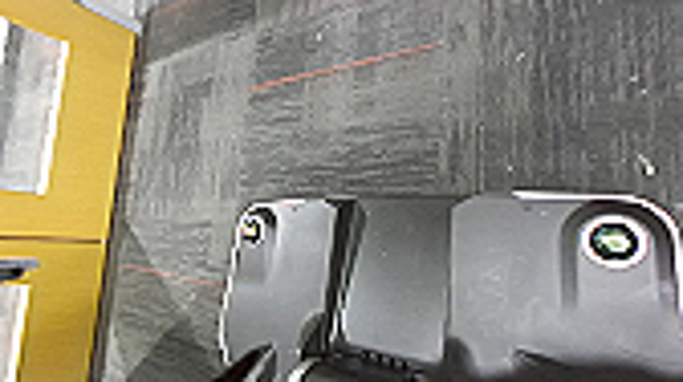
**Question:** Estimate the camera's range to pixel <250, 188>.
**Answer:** 108.7 centimetres.

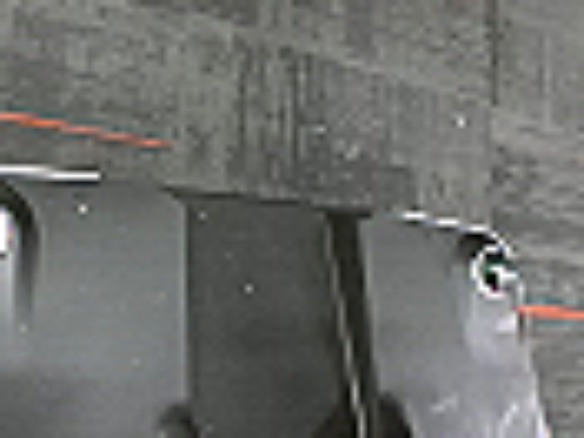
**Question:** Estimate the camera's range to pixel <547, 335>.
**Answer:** 116.9 centimetres.

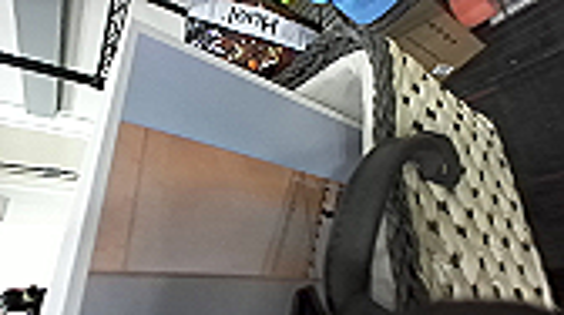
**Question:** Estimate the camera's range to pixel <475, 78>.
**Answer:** 86.3 centimetres.

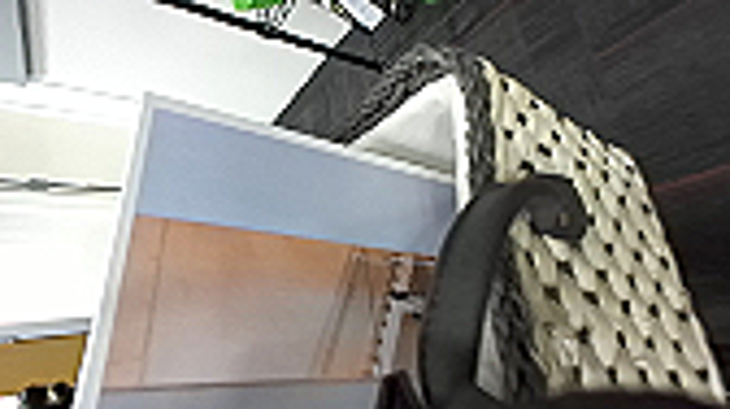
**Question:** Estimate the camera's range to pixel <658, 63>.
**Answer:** 75.9 centimetres.

